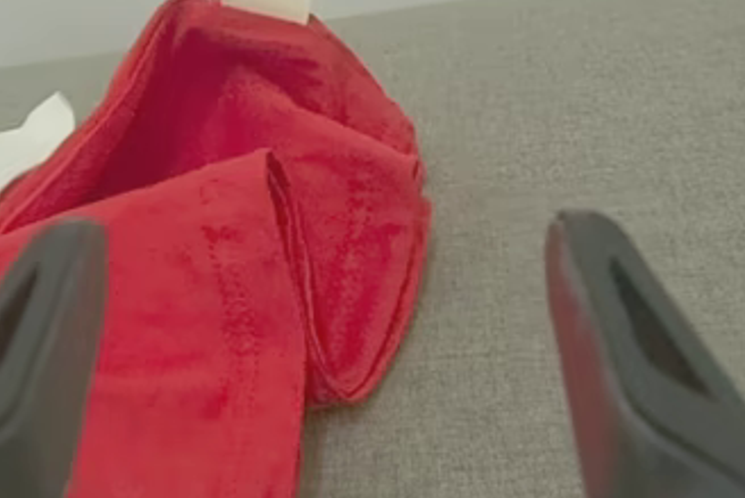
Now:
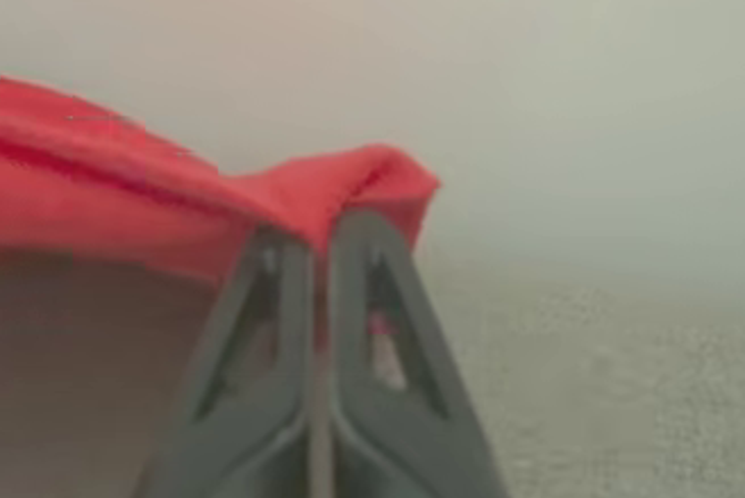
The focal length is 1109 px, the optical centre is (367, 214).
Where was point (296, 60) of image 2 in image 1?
out of view
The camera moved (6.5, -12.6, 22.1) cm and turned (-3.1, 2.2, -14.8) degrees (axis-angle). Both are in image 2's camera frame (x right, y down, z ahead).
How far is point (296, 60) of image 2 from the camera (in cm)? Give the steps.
Match in image 1: out of view, so can't triangulate
Depth ≈ 40.0 cm
